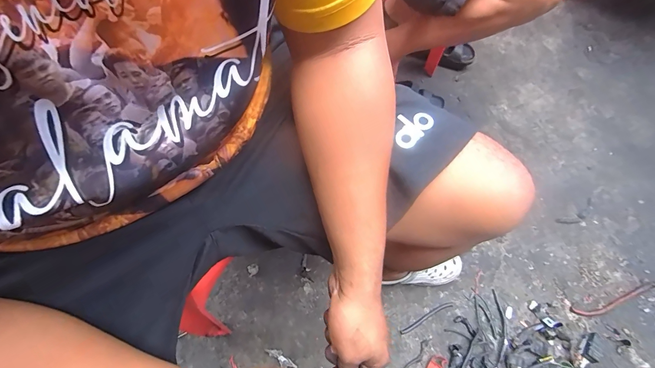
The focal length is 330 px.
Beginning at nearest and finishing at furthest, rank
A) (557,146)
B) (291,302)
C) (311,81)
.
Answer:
(311,81), (291,302), (557,146)

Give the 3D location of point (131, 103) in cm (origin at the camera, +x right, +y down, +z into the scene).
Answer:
(-13.1, -5.3, 21.5)

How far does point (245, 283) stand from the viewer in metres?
0.799

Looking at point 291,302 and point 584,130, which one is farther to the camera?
point 584,130

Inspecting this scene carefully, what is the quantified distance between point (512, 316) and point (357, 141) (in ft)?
2.516

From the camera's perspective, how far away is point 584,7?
143.3cm

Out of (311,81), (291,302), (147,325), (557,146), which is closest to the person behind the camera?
(311,81)

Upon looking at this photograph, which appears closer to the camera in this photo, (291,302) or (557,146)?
(291,302)

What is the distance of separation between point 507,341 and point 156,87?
894 millimetres

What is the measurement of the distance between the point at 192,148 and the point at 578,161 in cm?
118.1

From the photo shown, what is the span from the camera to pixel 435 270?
0.800 meters

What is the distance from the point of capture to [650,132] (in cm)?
112.7

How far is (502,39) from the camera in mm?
1246

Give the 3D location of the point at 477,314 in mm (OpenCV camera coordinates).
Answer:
(358, 314, 826)

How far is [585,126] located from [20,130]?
4.567ft

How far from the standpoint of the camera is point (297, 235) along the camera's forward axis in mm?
380

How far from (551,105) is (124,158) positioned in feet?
4.231

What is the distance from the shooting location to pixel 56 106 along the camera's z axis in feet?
0.610

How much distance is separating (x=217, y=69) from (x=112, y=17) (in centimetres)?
7.5

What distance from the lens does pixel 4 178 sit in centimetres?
18.5

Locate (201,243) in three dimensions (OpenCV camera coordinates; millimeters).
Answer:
(-134, 63, 343)

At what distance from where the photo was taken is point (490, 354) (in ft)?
2.546

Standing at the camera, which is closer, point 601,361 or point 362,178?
point 362,178
